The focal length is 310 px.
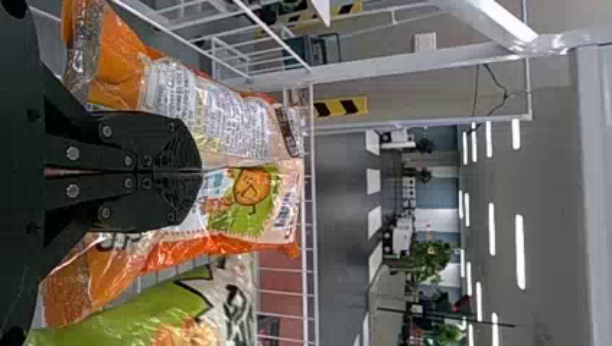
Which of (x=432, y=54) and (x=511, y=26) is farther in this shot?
(x=432, y=54)

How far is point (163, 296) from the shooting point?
8.86 inches

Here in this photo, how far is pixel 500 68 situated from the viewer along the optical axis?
5.596 feet

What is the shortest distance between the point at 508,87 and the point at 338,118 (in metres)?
0.978

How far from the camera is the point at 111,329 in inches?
7.25

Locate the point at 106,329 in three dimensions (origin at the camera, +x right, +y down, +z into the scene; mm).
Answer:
(-118, 93, 182)

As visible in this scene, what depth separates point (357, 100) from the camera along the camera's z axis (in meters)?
1.972

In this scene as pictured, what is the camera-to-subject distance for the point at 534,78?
65.32 inches

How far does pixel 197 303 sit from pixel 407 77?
75.67 inches

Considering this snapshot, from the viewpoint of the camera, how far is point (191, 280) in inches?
10.03

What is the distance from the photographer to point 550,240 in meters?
3.879

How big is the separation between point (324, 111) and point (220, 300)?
75.56 inches

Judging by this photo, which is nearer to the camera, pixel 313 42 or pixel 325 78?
pixel 325 78

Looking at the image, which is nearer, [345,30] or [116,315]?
[116,315]

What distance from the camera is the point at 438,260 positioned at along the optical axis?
751.3 centimetres

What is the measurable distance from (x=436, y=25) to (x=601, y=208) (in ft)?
6.162

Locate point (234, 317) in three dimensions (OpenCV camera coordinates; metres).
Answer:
(-0.064, 0.130, 0.276)
